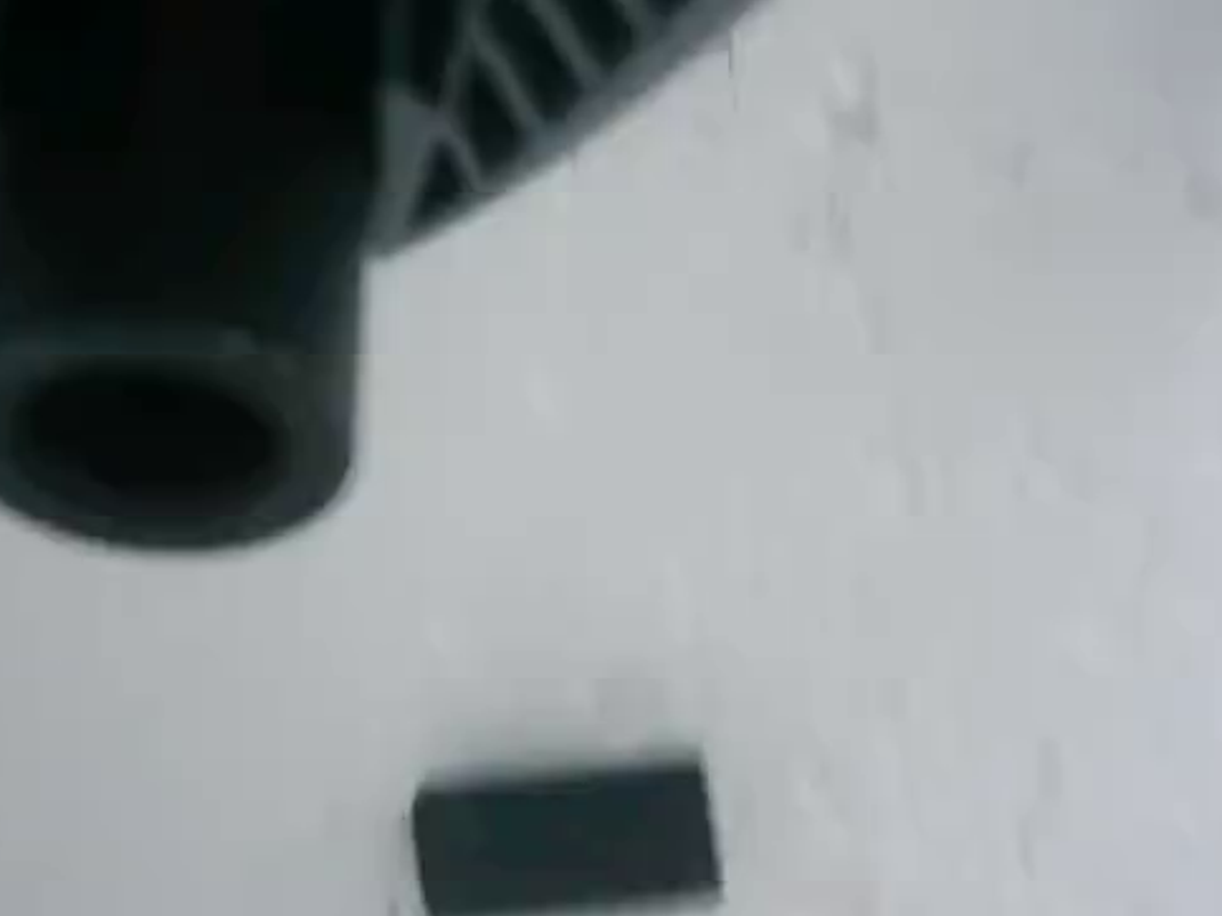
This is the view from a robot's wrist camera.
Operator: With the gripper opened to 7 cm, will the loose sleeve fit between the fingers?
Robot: Yes.
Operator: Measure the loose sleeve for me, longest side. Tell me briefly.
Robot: About 6.8 cm, I think.
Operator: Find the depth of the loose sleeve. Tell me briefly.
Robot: 25.8 cm.
